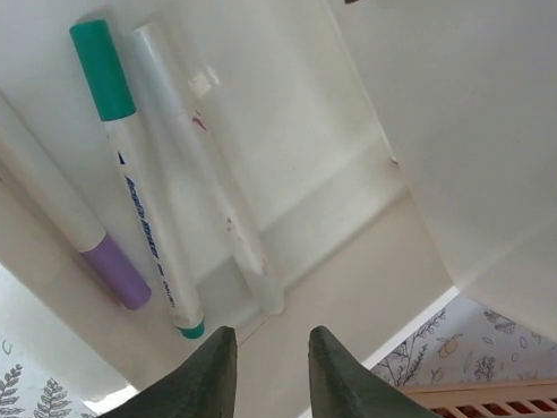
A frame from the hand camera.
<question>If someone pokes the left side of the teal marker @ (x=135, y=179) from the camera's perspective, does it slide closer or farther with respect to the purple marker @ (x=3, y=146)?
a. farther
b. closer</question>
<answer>a</answer>
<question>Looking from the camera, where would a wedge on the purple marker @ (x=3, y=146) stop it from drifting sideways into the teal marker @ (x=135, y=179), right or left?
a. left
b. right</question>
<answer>b</answer>
